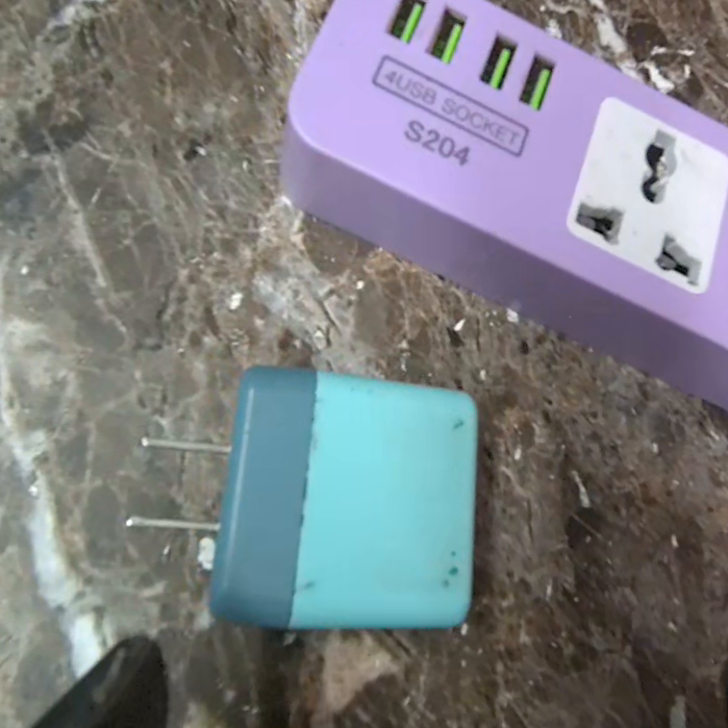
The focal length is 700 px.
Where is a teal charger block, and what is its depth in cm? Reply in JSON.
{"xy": [349, 509], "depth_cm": 12.4}
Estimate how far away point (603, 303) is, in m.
0.148
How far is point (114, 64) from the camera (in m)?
0.161
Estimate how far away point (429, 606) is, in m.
0.125
